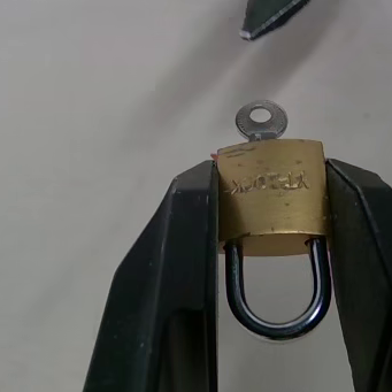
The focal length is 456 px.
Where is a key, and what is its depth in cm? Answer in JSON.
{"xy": [258, 117], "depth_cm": 12.4}
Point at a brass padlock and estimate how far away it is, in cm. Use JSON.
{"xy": [270, 192], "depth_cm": 9.2}
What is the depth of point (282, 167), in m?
0.10
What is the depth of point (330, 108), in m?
0.22
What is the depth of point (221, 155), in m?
0.10
